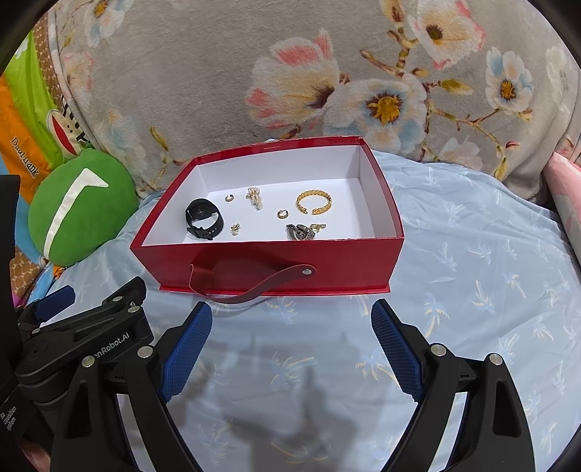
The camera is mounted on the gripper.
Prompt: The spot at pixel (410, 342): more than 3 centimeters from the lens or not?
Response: Yes

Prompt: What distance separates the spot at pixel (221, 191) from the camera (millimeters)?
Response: 460 millimeters from the camera.

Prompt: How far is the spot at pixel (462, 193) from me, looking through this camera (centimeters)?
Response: 33.6 centimeters.

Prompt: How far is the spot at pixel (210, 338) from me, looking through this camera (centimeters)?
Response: The depth is 23.0 centimeters.

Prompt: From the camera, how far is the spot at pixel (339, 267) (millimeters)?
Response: That's 228 millimeters.

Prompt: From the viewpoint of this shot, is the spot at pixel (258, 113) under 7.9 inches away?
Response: No

